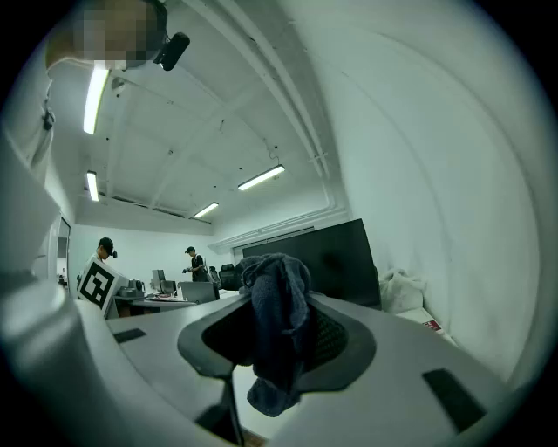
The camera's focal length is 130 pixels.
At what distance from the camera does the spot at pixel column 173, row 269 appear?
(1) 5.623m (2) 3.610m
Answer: 2
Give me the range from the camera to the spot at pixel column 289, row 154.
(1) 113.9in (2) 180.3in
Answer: 1
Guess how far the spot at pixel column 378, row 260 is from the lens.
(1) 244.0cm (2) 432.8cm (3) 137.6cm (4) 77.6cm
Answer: 3
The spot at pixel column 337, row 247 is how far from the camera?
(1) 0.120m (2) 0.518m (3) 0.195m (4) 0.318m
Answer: 2
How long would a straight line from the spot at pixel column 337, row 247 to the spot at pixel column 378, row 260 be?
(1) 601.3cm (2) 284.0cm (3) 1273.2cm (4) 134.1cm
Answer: 4
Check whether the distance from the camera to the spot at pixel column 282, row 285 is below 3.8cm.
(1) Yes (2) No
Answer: 2
